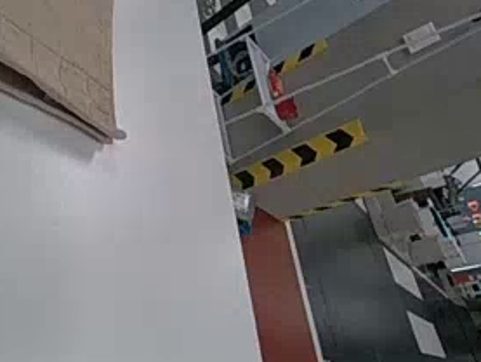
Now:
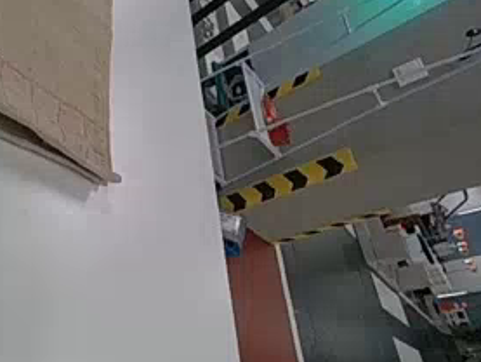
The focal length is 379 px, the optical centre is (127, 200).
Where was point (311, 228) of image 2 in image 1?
[321, 204]
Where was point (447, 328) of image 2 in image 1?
[461, 300]
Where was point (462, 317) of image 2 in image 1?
[477, 289]
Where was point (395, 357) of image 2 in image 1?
[408, 331]
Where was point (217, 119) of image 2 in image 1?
[222, 97]
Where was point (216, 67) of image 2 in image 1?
[219, 44]
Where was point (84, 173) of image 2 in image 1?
[88, 130]
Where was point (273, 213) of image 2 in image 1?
[282, 190]
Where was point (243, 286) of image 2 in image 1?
[254, 264]
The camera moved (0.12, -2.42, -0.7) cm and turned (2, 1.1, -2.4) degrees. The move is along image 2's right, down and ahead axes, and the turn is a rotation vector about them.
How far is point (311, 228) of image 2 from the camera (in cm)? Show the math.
Same point in image 1: (321, 204)
Lens distortion: small
With the camera's turn undone = (321, 204) rotated by (-2, -1.1, 2.4) degrees = (312, 225)
Shift in y = 225 - 228 = -3 px, too small to triangulate
Depth ≈ 268.7 cm
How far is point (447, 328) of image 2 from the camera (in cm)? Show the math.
Same point in image 1: (461, 300)
Lens distortion: small
With the camera's turn undone = (461, 300) rotated by (-2, -1.1, 2.4) degrees = (447, 326)
Shift in y = 326 - 328 = -2 px, too small to triangulate
Depth ≈ 1015.0 cm
